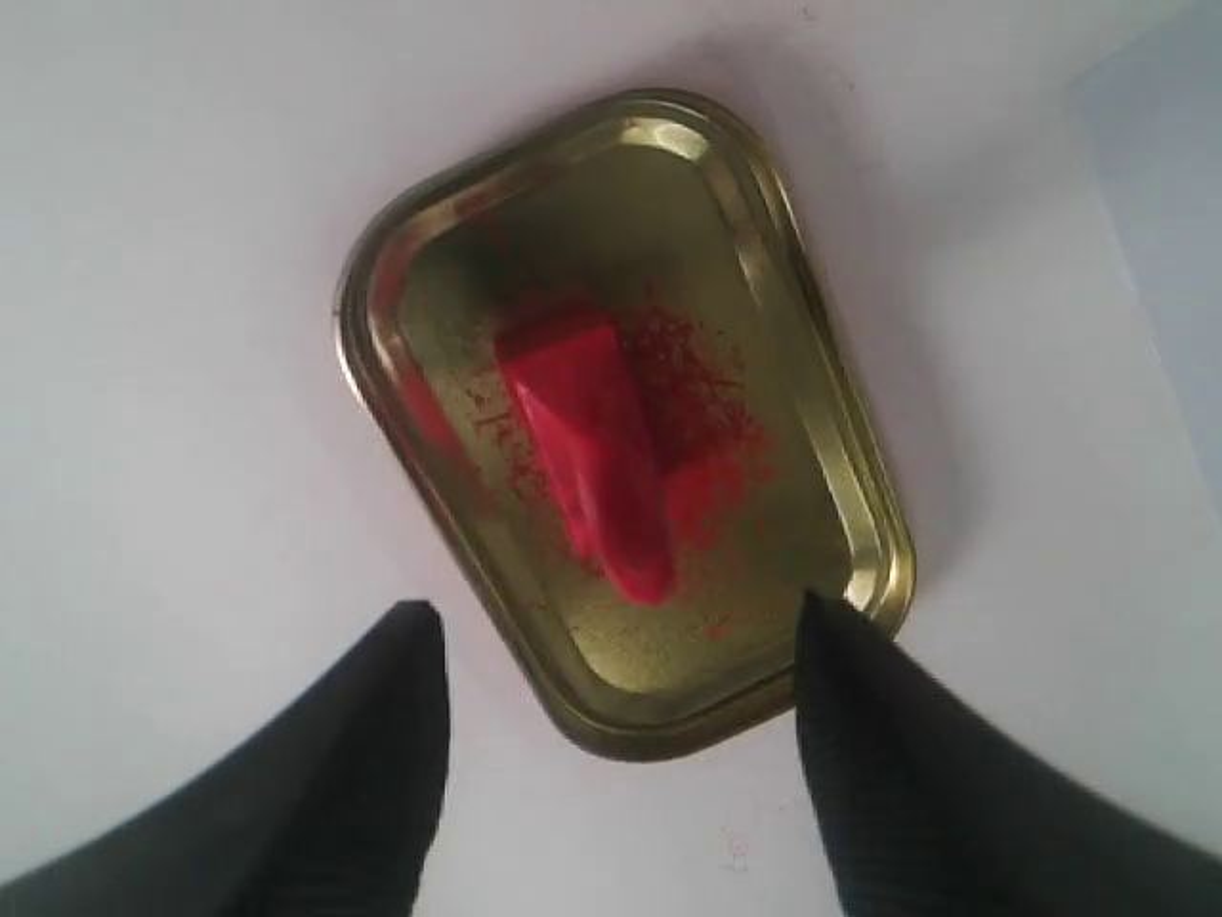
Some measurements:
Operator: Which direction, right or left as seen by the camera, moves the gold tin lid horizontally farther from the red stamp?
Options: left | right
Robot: right
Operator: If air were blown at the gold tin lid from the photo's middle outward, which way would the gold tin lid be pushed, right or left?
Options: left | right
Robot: right
